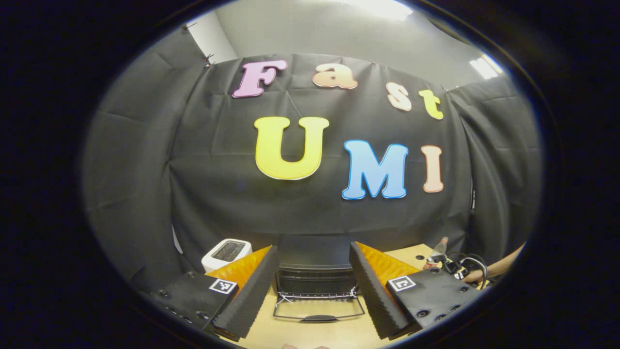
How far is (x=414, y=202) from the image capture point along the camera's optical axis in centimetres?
71.3

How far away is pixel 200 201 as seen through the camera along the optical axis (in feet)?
2.172

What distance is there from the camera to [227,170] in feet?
2.182

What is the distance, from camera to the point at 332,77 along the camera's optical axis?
0.697m

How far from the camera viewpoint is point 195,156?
25.28 inches

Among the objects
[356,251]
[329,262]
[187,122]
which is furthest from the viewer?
[187,122]

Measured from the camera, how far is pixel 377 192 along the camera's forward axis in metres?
0.714

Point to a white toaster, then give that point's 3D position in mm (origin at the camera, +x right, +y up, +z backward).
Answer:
(226, 251), at (-308, -303, -452)

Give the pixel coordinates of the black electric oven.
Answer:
(315, 274)

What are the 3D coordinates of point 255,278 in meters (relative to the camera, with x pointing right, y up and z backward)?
(-0.038, -0.078, -0.081)

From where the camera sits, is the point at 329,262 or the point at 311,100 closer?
the point at 329,262

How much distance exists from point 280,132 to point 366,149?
42.3 centimetres

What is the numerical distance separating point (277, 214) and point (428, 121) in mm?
1087

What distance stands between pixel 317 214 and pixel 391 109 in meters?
0.756

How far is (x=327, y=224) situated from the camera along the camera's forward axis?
0.706 meters

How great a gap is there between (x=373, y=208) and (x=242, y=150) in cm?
71.1

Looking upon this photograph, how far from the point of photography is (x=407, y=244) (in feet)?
2.382

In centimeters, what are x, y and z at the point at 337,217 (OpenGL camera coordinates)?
(13.2, -20.8, -70.7)
